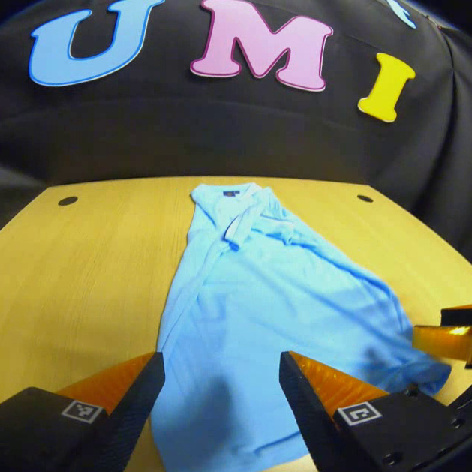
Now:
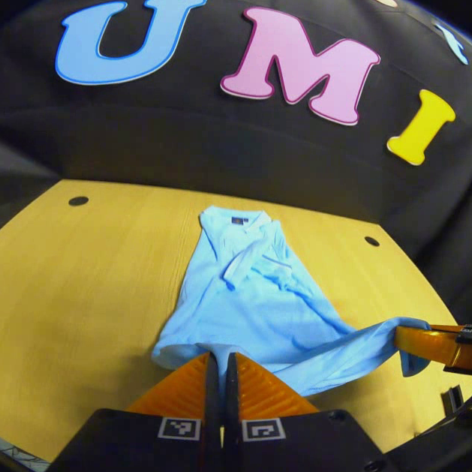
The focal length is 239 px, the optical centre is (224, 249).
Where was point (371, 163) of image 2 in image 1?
[346, 124]
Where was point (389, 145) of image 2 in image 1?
[360, 106]
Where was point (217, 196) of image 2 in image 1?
[205, 177]
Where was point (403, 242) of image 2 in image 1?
[396, 197]
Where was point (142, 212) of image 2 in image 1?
[134, 199]
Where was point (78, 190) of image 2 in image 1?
[65, 193]
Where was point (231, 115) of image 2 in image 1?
[205, 96]
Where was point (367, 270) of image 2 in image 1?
[367, 222]
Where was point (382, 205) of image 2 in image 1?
[367, 164]
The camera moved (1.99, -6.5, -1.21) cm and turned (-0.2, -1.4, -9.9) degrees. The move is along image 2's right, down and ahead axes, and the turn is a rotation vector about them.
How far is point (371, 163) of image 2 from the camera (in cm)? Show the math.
Same point in image 1: (346, 124)
Lens distortion: too large to triangulate
Estimated depth ~ 54.3 cm
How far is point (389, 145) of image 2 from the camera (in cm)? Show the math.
Same point in image 1: (360, 106)
Lens distortion: too large to triangulate
Estimated depth ~ 48.9 cm
